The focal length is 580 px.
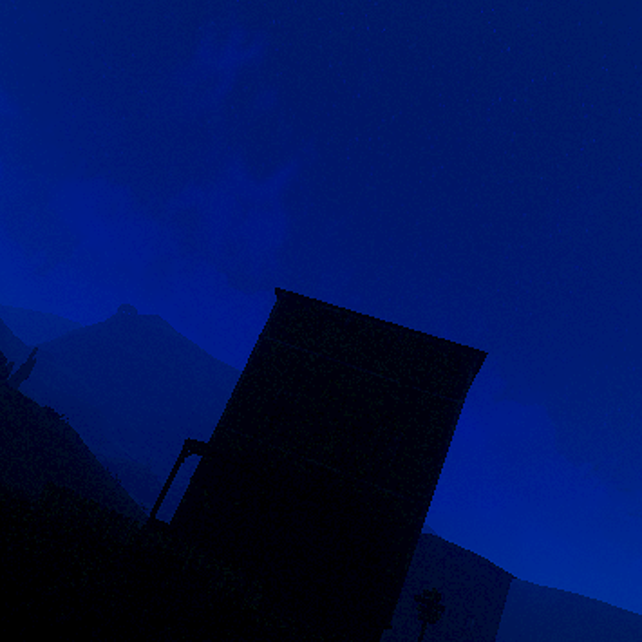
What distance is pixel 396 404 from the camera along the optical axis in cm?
2141

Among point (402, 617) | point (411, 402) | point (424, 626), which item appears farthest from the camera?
point (402, 617)

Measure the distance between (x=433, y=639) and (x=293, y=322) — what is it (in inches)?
1241

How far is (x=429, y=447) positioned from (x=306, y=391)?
4.87 meters

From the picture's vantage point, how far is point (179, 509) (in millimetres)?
19736

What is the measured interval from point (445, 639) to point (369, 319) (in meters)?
31.4

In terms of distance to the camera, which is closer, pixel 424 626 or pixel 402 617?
pixel 424 626

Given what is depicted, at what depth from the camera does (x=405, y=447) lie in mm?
20593

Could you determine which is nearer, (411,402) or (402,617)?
(411,402)

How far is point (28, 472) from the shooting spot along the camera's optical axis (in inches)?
1159

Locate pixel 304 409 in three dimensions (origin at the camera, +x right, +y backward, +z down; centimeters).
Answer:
(-62, -2140, 338)

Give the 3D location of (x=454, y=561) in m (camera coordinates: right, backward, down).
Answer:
(10.32, -44.43, 18.78)

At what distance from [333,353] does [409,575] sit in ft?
93.9

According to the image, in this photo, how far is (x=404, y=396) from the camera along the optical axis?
2151 cm

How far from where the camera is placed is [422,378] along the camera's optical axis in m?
21.8

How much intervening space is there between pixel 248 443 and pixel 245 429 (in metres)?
0.58

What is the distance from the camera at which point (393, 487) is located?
19.9m

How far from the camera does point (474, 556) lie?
45596mm

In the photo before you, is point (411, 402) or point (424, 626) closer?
point (411, 402)

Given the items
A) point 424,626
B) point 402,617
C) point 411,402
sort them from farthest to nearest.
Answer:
point 402,617 > point 424,626 > point 411,402

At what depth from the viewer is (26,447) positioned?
31.3 m

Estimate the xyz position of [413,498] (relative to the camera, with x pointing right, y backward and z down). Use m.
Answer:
(3.14, -19.74, 6.15)

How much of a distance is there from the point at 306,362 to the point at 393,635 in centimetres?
2967
